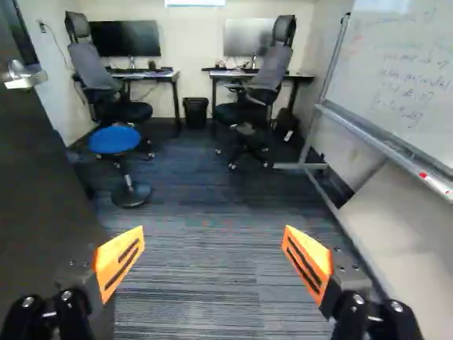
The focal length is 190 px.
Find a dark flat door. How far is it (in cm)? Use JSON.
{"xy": [14, 197], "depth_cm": 44.1}
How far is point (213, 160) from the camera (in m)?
2.10
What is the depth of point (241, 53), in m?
2.37
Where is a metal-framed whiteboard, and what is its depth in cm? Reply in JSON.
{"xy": [406, 79], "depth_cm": 81.8}
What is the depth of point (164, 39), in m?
2.38
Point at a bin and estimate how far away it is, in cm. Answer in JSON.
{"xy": [195, 113], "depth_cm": 271.2}
